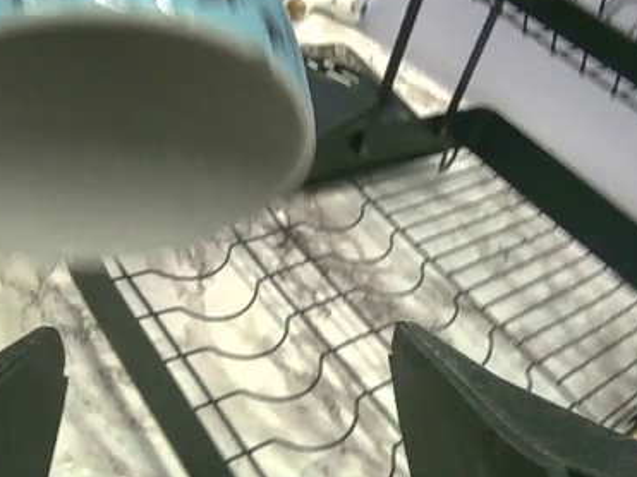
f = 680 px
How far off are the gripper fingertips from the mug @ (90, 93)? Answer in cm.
Approximately 6.1 cm.
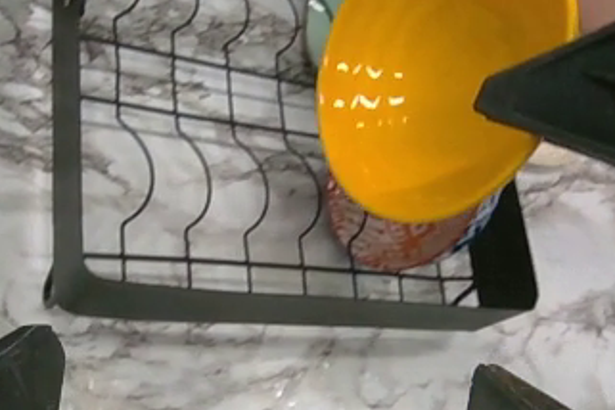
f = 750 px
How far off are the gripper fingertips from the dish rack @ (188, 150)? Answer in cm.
Approximately 32.3 cm.
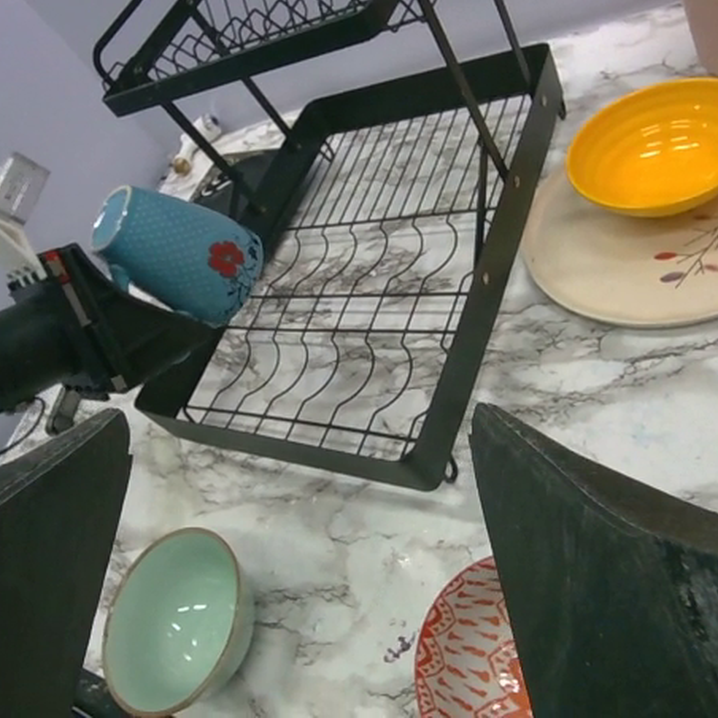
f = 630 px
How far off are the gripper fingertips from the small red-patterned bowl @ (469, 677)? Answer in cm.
Approximately 26.5 cm.
